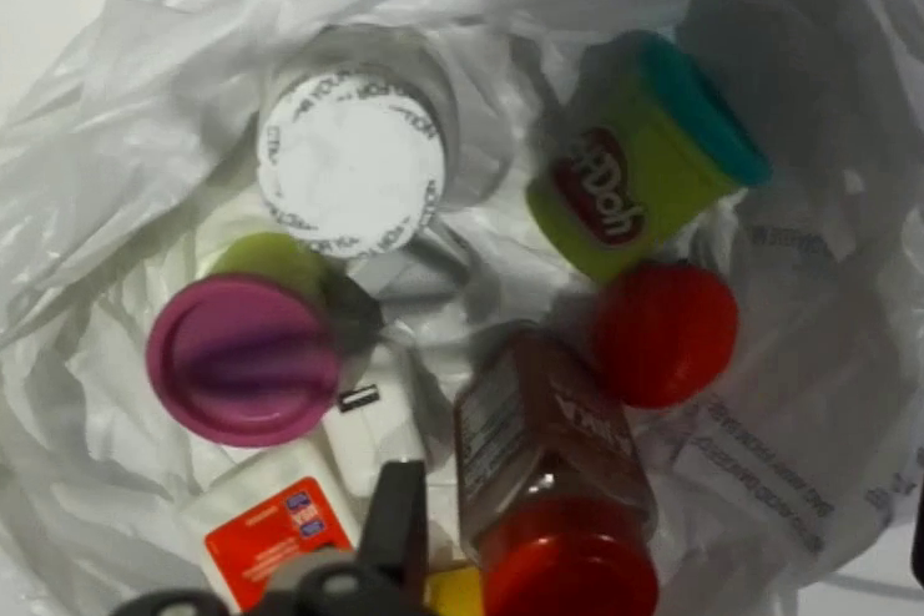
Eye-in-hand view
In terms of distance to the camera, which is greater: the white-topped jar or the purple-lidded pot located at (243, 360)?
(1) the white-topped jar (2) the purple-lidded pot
2
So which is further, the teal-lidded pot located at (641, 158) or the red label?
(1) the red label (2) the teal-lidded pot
1
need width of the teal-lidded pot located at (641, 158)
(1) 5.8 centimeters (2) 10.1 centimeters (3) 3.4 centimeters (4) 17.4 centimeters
1
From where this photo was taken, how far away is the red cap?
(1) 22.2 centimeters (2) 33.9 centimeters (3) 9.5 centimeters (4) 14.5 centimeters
1
